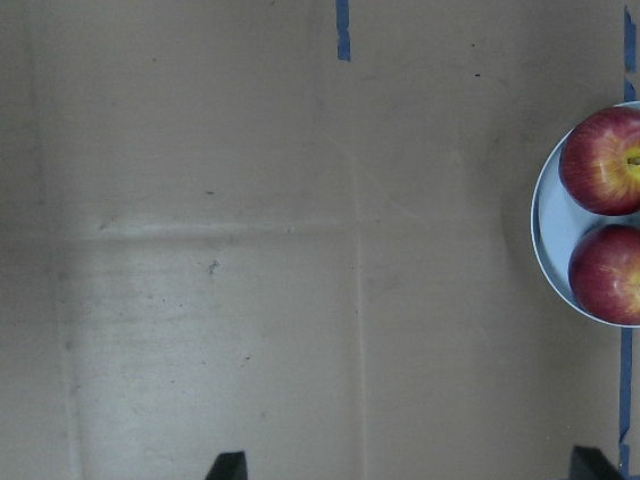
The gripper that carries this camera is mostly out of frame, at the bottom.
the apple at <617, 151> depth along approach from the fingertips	21.6 cm
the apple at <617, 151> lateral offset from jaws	15.9 cm right
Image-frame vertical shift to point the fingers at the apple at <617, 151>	up
